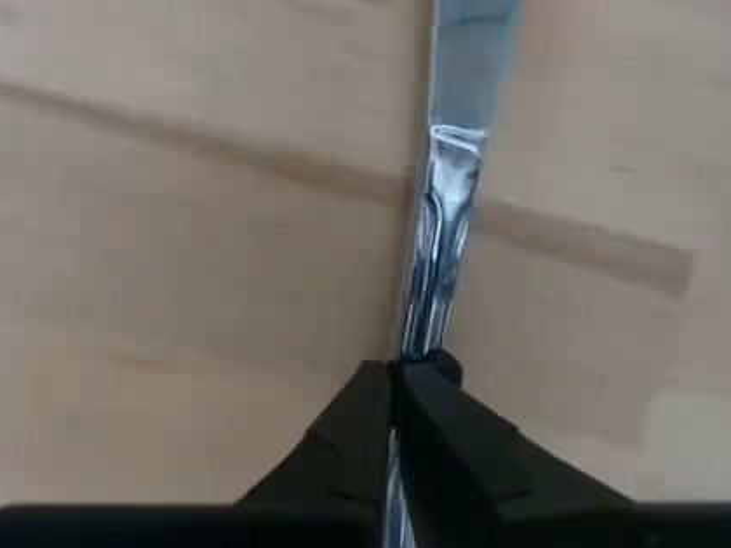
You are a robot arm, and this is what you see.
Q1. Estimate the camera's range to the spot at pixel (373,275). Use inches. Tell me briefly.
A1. 4.3 inches, roughly.

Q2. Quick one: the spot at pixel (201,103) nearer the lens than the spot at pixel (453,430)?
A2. No.

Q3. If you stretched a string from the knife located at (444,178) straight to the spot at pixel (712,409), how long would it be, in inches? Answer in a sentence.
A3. The distance is about 3.1 inches.

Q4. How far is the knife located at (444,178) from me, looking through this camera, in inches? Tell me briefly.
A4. Close to 4.2 inches.

